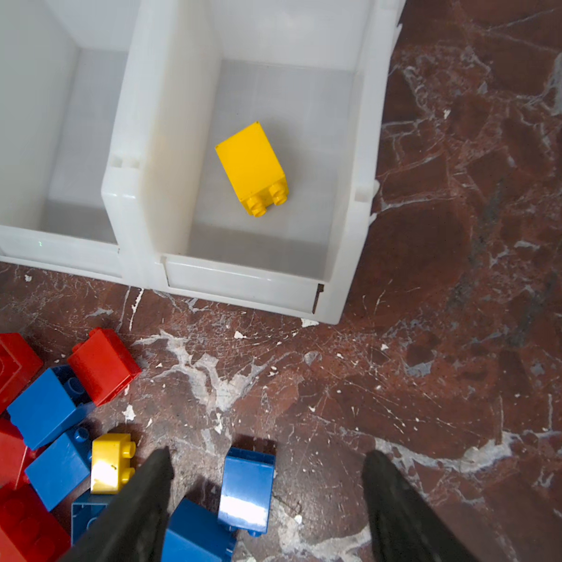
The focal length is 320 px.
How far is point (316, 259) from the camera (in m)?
0.220
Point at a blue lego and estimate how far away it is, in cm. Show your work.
Location: (245, 486)
Opposite edges: (221, 489), (271, 495)
Apparent size = √((271 - 221)² + (495 - 489)²) = 50 px
Real size ≈ 3.1 cm
Distance from the camera = focal length · real size / apparent size = 320 · 3.1 / 50 = 19.8 cm
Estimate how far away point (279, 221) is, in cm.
22.5
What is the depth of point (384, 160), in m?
0.224
